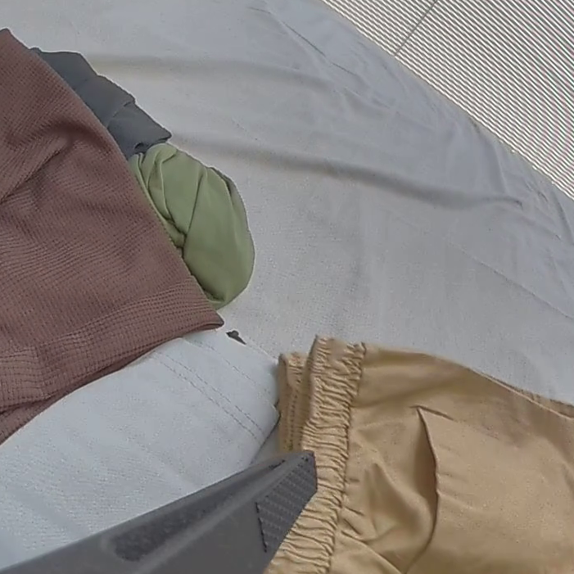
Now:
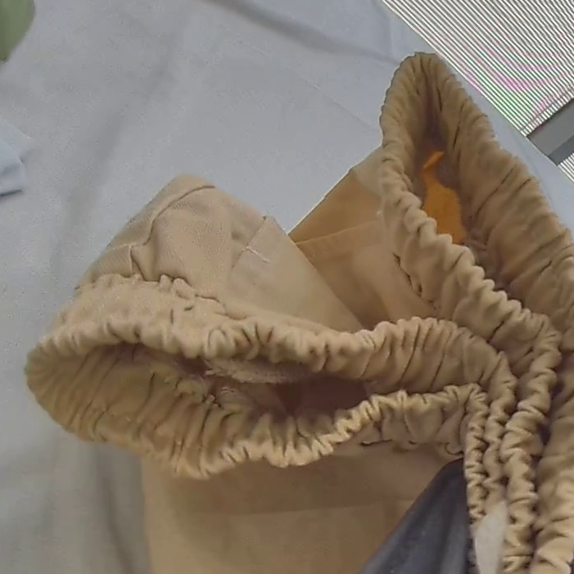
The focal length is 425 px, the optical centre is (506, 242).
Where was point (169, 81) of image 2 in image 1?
[364, 279]
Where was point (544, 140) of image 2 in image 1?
out of view
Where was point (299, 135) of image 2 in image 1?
[465, 304]
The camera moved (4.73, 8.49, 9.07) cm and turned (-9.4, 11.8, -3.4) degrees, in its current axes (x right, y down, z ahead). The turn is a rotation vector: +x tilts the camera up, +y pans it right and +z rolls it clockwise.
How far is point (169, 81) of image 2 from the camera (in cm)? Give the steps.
Match in image 1: (364, 279)
Lens distortion: too large to triangulate
Depth by eye ≈ 25.6 cm
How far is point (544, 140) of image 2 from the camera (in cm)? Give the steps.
Match in image 1: out of view, so can't triangulate
Depth by eye ≈ 144.4 cm
